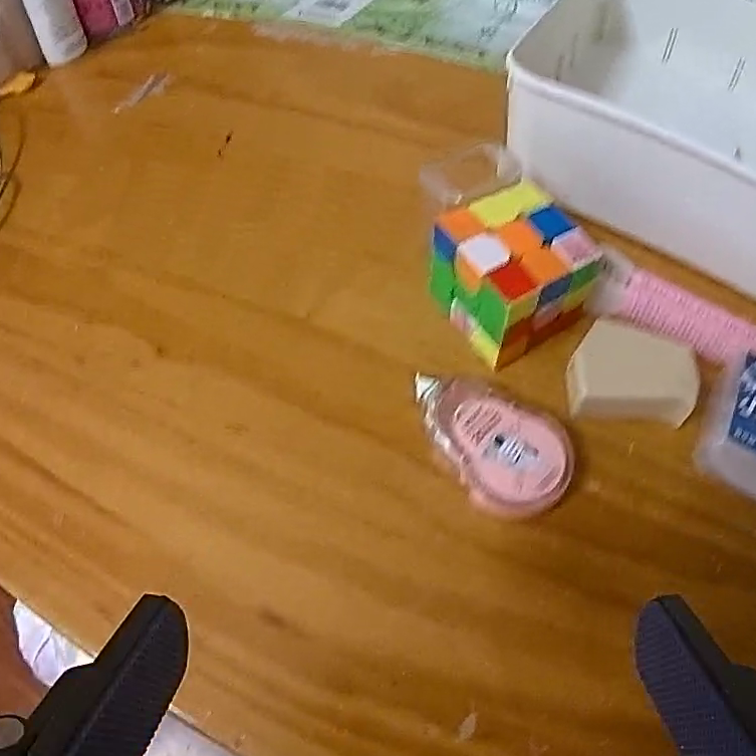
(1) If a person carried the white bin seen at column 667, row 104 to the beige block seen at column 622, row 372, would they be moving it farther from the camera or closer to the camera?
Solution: Closer.
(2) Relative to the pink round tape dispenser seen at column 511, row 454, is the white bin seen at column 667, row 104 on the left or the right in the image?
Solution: Right.
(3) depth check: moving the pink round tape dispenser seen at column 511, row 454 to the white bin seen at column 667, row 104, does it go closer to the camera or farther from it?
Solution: Farther.
